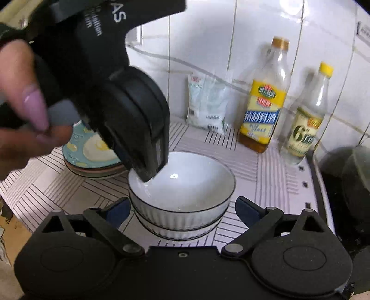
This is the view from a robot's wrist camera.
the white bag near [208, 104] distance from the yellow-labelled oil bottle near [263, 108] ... 12.5 cm
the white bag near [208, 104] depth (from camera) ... 37.3 cm
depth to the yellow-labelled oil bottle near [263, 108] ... 30.9 cm
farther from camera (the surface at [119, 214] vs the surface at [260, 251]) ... the surface at [119, 214]
